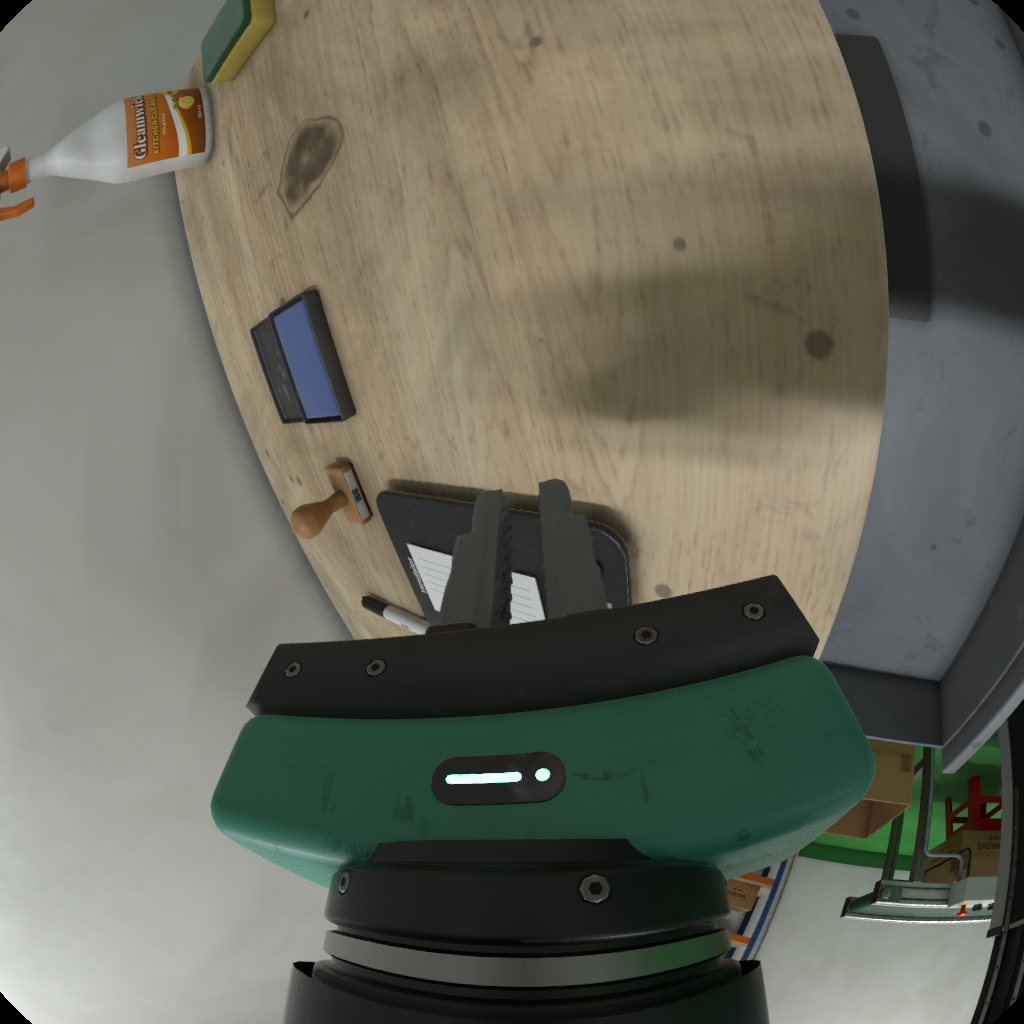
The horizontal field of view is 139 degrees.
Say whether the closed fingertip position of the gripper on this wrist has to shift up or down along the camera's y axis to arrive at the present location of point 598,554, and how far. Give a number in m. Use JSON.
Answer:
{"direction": "down", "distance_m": 0.026}

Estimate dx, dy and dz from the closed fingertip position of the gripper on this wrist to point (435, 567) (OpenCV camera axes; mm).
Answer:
(-67, 47, 173)

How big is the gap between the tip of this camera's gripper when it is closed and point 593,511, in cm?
8.7

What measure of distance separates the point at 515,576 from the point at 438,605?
0.12 m

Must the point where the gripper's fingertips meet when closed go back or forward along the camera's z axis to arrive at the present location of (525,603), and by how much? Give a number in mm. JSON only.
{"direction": "forward", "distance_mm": 128}

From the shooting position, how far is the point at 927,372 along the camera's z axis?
186 millimetres

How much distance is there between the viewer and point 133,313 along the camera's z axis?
344 mm

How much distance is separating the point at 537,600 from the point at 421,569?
0.390ft

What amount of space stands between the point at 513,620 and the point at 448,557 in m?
0.07

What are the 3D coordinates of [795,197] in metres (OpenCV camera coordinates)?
(0.105, -0.117, 0.101)

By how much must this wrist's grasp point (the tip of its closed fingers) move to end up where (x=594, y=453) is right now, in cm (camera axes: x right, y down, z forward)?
(3.8, -2.9, 5.5)

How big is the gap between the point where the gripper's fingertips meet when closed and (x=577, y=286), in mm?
105

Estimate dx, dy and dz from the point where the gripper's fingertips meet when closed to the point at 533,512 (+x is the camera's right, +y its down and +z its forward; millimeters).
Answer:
(8, 2, 85)

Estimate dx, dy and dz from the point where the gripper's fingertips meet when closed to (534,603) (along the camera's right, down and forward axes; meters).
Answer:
(0.010, 0.065, 0.122)

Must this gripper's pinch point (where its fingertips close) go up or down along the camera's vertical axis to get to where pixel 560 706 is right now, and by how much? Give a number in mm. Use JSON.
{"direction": "down", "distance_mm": 33}

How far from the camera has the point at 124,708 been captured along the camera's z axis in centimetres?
37.3

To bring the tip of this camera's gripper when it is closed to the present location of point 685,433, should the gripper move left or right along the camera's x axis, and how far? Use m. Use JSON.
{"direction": "right", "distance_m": 0.076}

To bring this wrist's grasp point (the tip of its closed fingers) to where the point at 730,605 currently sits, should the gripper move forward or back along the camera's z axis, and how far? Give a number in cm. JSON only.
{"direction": "back", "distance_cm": 9.6}

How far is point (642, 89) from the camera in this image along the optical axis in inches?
4.06

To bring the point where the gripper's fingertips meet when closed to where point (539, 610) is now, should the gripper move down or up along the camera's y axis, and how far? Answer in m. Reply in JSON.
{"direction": "down", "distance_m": 0.070}
